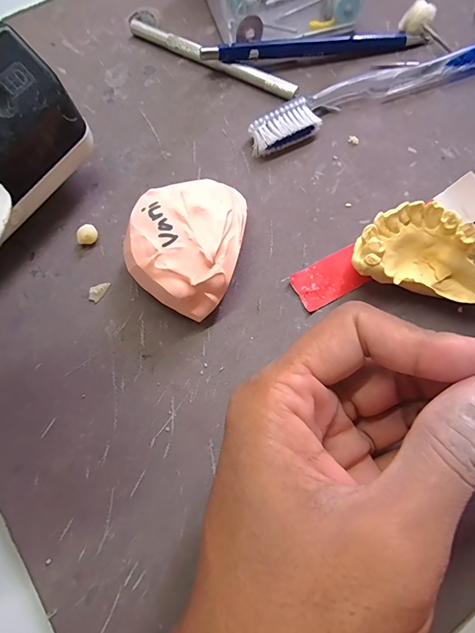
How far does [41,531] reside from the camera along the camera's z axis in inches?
5.71

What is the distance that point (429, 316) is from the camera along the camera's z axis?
0.563 ft

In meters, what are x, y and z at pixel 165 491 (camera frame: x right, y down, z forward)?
(-0.029, 0.071, 0.151)

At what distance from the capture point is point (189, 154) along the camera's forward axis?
0.207 m

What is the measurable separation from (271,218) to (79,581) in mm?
176

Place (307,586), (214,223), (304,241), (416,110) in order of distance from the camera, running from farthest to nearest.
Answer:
(416,110) → (304,241) → (214,223) → (307,586)

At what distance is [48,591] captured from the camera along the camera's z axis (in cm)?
13.8

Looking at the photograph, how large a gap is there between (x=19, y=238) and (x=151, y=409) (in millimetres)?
111

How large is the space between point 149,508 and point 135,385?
0.164 ft

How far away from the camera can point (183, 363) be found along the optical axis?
0.550 ft

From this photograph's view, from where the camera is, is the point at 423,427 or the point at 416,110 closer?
the point at 423,427

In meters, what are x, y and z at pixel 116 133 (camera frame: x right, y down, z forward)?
(-0.068, -0.103, 0.212)

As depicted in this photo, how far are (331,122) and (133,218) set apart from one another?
0.128 metres

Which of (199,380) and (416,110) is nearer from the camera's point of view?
(199,380)

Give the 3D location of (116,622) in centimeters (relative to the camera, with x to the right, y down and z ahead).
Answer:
(-4.4, 11.1, 13.5)

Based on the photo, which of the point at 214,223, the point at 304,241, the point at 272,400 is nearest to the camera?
the point at 272,400

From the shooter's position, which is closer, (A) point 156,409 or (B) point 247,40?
(A) point 156,409

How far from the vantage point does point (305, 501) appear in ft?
0.310

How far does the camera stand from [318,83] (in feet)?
0.727

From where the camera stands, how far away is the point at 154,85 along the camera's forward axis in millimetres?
224

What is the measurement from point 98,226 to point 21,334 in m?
0.065

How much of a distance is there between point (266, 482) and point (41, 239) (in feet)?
0.540

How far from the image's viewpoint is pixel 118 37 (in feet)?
0.789
